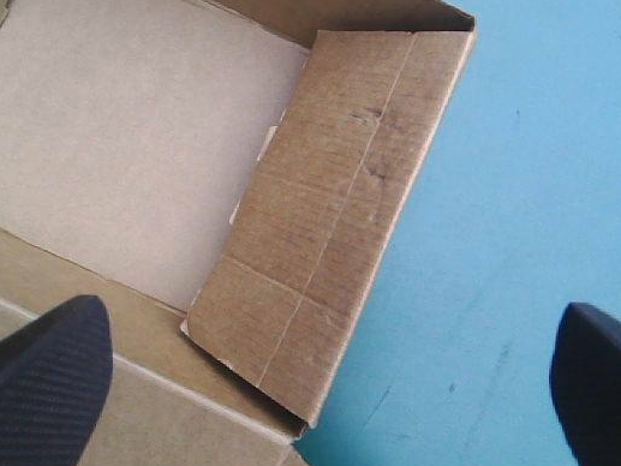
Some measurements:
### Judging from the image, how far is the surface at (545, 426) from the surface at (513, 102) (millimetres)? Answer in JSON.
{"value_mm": 195}

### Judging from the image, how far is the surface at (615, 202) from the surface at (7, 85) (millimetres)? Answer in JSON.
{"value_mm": 368}

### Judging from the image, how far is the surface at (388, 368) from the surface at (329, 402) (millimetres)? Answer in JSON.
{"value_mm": 39}

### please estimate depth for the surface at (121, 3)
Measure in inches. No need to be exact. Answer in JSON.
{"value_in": 14}

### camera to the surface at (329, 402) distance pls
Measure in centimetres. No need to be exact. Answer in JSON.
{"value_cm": 35}

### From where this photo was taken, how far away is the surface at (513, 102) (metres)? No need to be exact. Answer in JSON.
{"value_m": 0.37}

